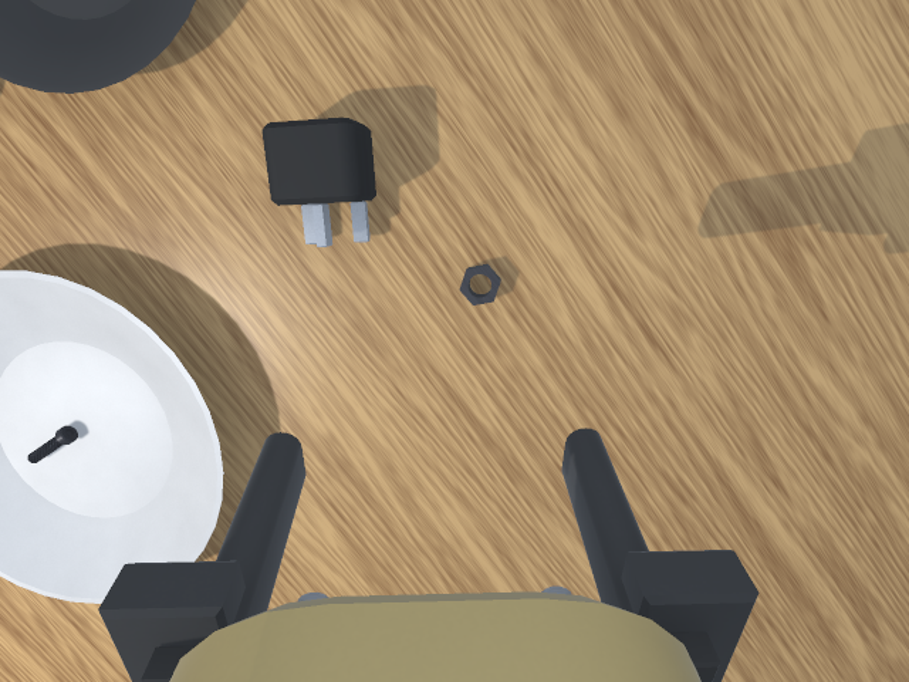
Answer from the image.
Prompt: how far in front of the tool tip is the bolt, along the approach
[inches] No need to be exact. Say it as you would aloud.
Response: five inches

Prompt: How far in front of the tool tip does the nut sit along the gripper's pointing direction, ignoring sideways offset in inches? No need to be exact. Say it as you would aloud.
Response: five inches

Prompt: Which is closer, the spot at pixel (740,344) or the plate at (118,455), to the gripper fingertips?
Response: the spot at pixel (740,344)

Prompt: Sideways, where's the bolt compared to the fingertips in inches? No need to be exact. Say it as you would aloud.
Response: eight inches to the left

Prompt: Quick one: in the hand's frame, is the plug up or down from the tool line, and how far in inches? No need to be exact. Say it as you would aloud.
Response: two inches up

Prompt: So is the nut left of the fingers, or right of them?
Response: right

